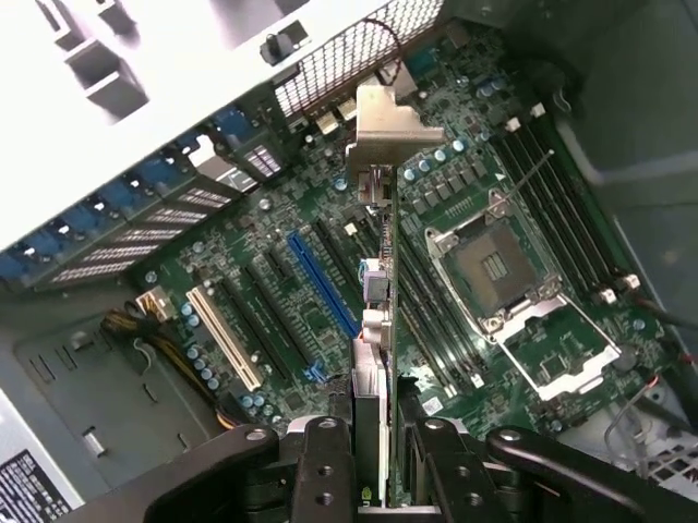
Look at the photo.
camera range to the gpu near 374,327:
6.0 in
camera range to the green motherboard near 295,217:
12.3 in
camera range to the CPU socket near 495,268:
12.6 in
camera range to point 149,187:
8.0 in
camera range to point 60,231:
7.8 in
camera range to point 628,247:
12.4 in
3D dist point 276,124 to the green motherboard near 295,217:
2.9 in
